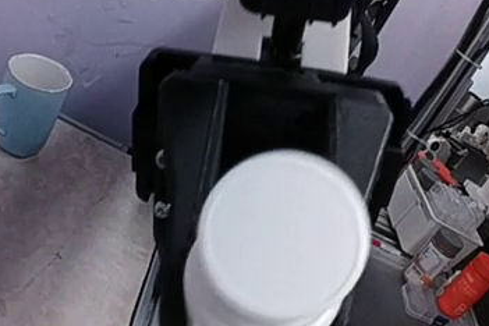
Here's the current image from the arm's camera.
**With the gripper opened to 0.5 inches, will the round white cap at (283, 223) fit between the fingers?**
Nope

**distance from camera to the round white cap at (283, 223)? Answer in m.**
Roughly 0.081 meters

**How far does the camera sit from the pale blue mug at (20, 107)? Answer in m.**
Roughly 0.535 meters

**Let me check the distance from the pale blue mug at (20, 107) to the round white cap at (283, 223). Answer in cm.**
Roughly 51.5 centimeters

